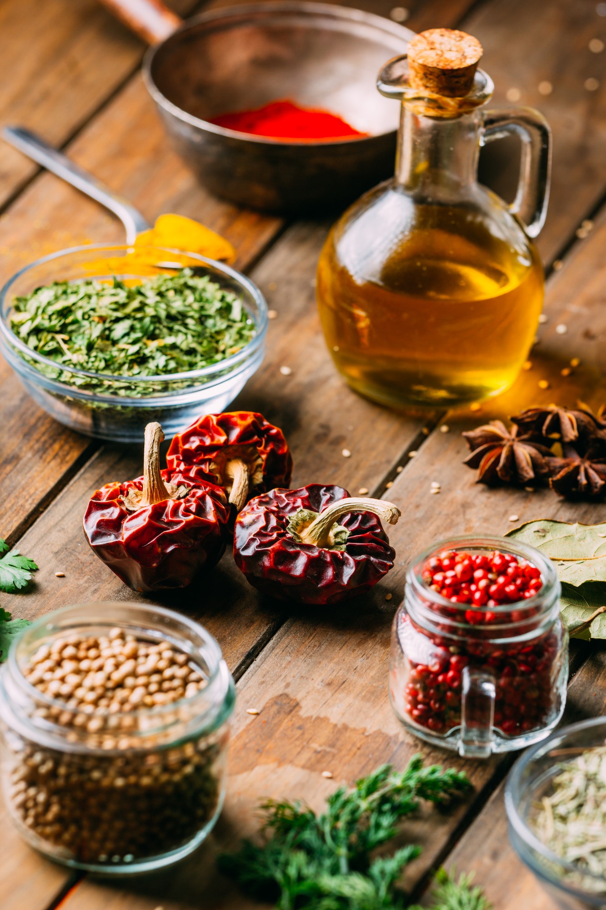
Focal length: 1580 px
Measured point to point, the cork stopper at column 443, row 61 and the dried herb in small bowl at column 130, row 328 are 0.15 meters apart.
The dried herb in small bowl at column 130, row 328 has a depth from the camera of 0.58 meters.
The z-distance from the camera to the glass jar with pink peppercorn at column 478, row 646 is 0.46 meters.
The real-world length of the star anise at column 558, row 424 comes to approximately 0.03 meters.
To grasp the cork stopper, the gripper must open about 0.02 meters.
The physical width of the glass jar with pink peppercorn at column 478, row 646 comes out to 0.05 meters.
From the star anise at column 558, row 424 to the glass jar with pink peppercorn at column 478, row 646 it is 0.15 meters.
